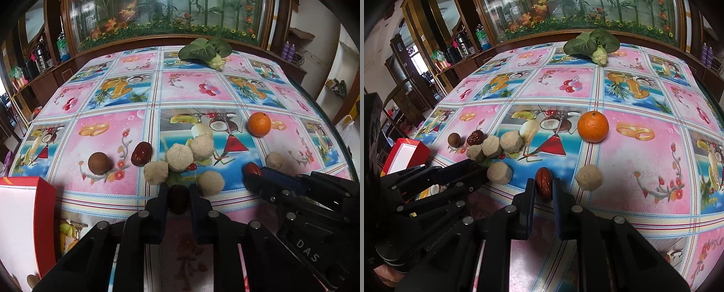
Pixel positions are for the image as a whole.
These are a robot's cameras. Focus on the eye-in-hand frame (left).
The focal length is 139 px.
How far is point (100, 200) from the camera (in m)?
0.12
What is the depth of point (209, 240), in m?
0.07
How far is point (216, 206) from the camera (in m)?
0.12
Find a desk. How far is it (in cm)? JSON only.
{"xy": [108, 125], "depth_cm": 17.7}
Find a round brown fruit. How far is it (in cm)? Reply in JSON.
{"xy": [98, 162], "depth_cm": 12.2}
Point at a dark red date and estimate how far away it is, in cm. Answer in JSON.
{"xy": [141, 154], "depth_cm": 13.6}
